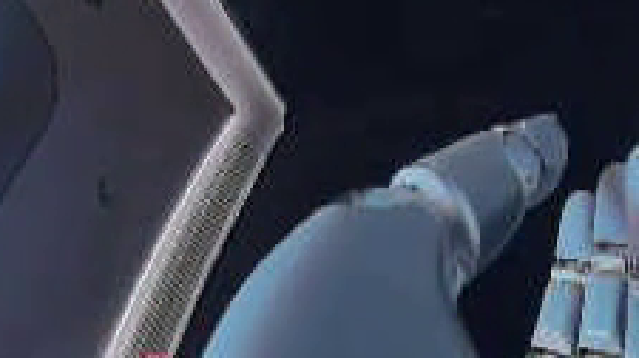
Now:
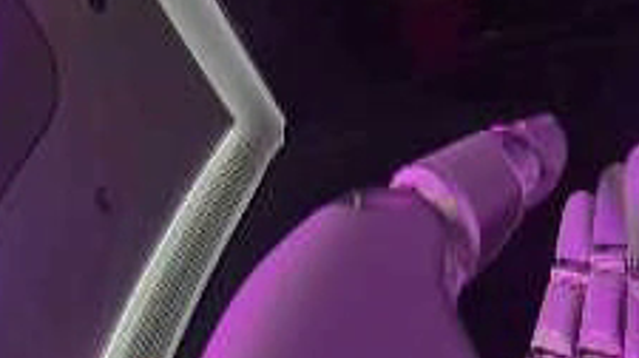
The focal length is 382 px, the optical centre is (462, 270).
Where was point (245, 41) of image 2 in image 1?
[244, 32]
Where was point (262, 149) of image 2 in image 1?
[263, 138]
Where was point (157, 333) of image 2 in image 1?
[159, 327]
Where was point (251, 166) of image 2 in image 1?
[252, 155]
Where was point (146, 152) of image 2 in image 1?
[147, 145]
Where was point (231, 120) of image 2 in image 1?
[231, 110]
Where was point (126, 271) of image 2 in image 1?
[129, 264]
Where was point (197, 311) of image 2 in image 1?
[201, 302]
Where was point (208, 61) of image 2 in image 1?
[207, 53]
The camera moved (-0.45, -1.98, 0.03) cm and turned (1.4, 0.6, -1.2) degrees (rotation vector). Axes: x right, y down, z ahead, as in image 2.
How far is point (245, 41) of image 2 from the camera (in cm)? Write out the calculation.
In image 1: (244, 32)
Lens distortion: too large to triangulate
Depth by eye ~ 141.7 cm
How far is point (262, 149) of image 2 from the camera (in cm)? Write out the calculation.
In image 1: (263, 138)
Lens distortion: too large to triangulate
Depth by eye ~ 151.7 cm
